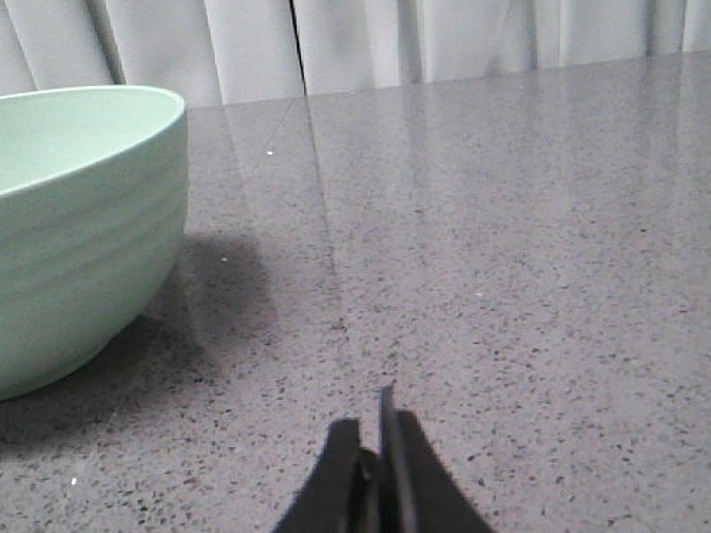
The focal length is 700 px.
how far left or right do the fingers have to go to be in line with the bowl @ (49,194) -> 101mm to the left
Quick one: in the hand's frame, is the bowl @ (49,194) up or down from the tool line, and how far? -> 17mm up
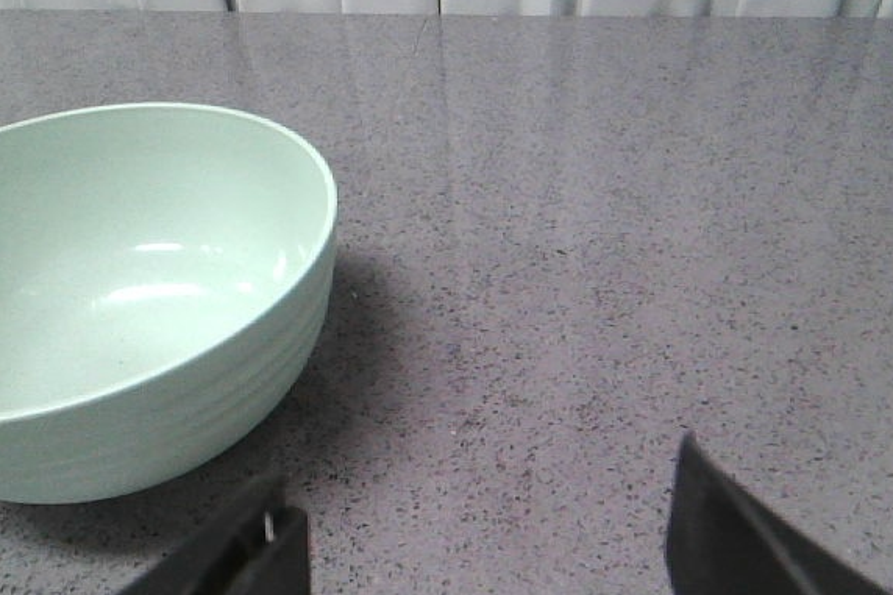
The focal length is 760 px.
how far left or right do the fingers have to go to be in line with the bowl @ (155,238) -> 159mm to the left
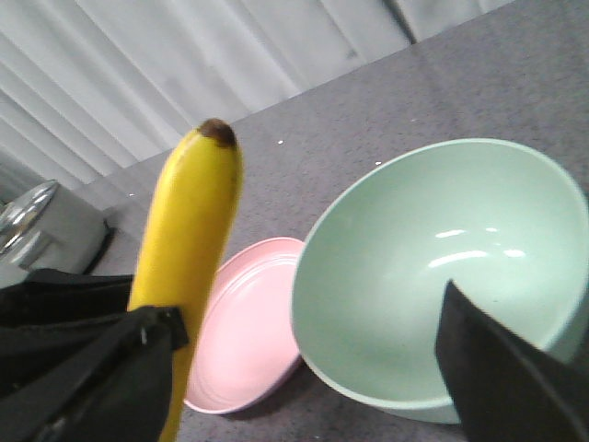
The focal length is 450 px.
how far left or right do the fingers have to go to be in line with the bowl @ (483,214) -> 144mm to the right
